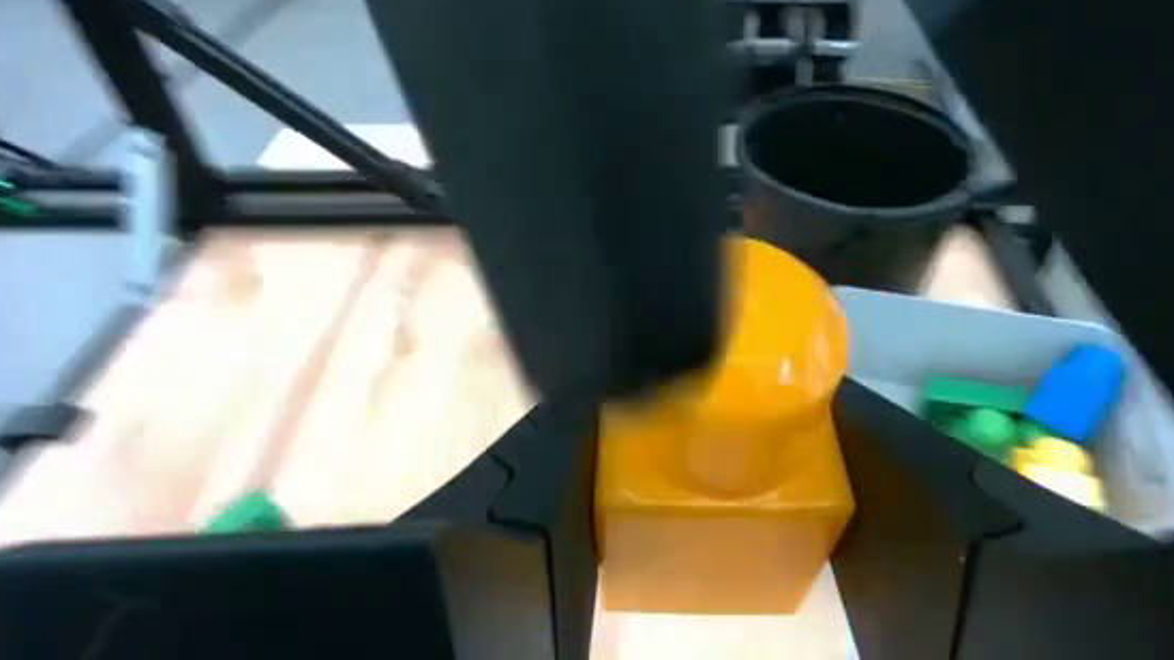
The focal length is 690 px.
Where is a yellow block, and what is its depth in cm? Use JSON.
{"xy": [723, 502], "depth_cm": 8.0}
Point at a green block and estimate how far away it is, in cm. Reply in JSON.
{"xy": [262, 511], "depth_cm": 40.1}
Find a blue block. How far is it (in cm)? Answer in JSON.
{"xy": [1076, 395], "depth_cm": 40.7}
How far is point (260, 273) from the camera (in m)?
0.612
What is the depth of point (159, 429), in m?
0.485
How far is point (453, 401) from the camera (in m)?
0.497
